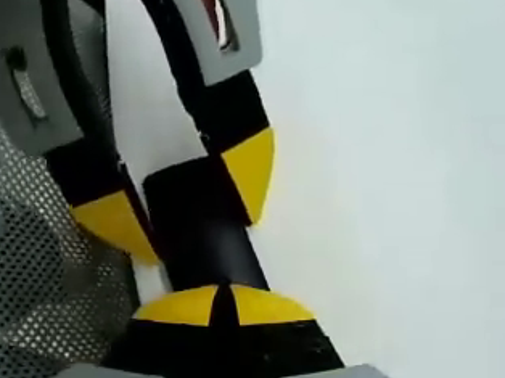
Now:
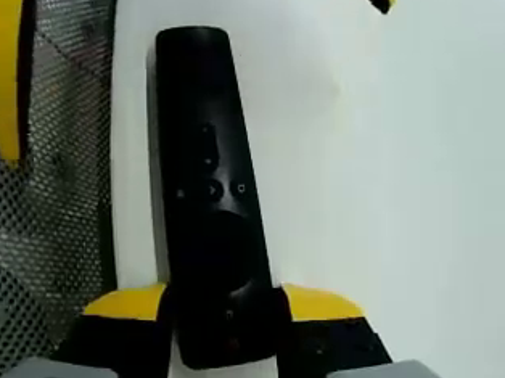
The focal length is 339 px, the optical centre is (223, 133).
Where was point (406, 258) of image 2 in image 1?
[438, 347]
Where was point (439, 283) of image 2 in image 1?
[470, 360]
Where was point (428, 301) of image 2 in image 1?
out of view
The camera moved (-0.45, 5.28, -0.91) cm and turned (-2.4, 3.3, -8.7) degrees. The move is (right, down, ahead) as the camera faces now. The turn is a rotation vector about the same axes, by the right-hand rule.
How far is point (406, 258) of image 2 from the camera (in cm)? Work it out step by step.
Same point in image 1: (438, 347)
Lens distortion: too large to triangulate
Depth by eye ≈ 13.0 cm
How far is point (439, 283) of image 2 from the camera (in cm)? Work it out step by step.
Same point in image 1: (470, 360)
Lens distortion: too large to triangulate
Depth by eye ≈ 12.4 cm
